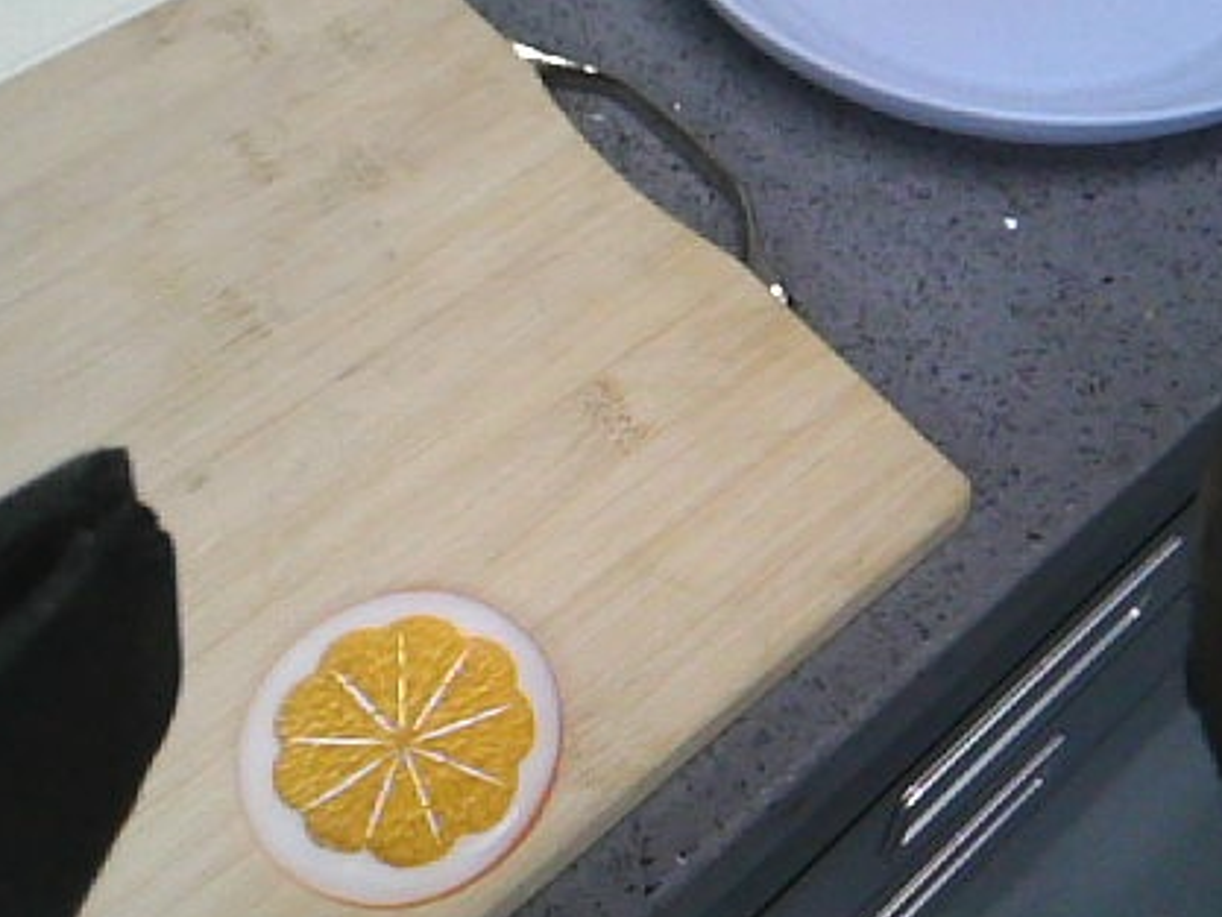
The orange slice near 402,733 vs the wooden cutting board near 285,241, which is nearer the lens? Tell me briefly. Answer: The orange slice, it seems.
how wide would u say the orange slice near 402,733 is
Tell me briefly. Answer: The orange slice near 402,733: about 5.8 centimeters.
